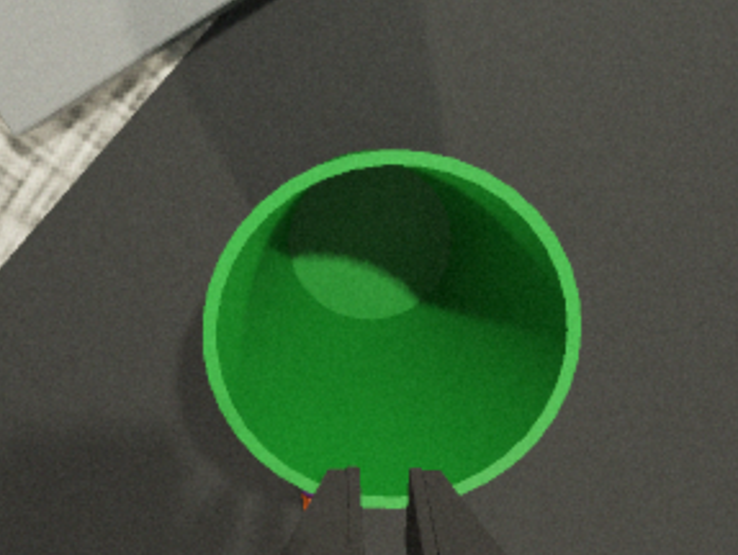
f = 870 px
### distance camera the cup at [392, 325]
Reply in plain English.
Approximately 28.3 centimeters.

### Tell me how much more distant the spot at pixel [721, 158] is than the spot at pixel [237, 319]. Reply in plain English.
Around 7.3 centimeters, I think.

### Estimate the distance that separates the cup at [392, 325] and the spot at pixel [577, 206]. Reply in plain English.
About 7.2 centimeters.

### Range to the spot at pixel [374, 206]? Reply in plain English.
Estimated at 27.9 centimeters.

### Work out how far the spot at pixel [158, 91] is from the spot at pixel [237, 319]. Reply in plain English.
Roughly 9.6 centimeters.

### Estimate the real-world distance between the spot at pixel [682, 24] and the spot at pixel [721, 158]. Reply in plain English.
I get 4.5 centimeters.

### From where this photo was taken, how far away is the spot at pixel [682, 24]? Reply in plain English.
I'd say 27.2 centimeters.

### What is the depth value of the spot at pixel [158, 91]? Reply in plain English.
I'd estimate 26.9 centimeters.

